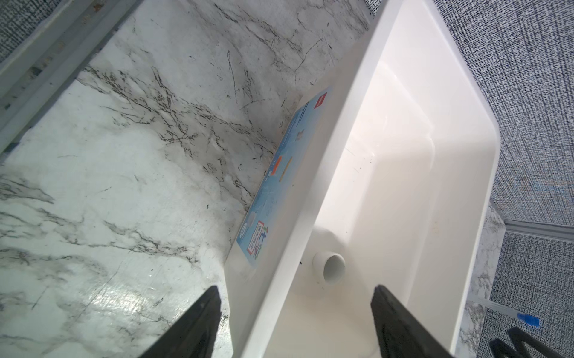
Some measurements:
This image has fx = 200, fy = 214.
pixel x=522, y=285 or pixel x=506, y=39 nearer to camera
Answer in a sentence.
Pixel x=506, y=39 is nearer the lens.
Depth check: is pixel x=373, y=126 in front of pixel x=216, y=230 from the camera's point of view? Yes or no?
No.
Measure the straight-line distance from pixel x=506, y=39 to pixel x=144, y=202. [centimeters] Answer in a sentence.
I get 61.2 centimetres.
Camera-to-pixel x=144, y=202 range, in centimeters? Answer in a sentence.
It's about 21.9 centimetres away.
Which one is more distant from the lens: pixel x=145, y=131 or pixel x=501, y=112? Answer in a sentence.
Pixel x=501, y=112 is farther.
